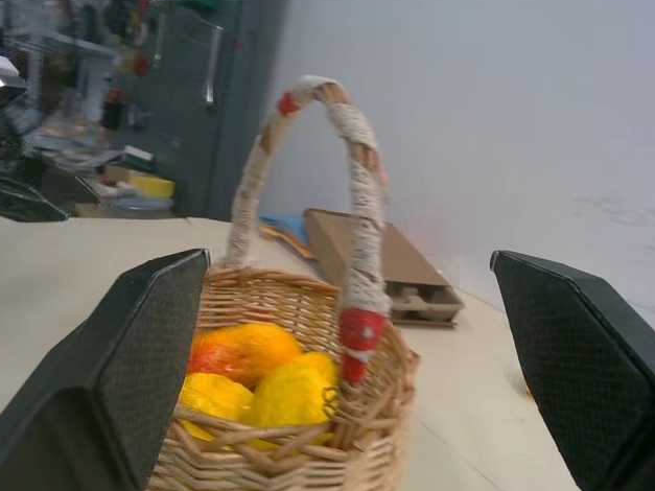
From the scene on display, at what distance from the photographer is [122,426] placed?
0.060 metres

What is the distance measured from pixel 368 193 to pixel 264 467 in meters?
0.124

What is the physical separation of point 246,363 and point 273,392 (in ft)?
0.292

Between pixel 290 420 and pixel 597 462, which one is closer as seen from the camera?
pixel 597 462

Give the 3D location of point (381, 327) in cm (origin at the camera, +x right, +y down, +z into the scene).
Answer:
(2.4, 3.6, 18.2)

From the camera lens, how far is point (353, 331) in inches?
7.18

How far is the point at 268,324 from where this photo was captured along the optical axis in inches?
13.61

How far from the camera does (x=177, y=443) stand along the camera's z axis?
175 mm

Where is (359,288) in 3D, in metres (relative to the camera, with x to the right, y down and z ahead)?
(0.014, 0.019, 0.184)

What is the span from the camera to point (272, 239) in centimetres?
81.2

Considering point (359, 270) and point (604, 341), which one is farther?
point (359, 270)

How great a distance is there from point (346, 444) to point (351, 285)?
0.072m

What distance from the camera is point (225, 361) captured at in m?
0.305

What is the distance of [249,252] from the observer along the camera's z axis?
345mm

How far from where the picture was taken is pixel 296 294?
1.162 feet

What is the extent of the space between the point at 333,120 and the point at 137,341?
0.540ft

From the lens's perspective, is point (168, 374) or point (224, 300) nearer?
point (168, 374)

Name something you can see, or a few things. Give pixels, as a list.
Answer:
- grey cabinet (216, 88)
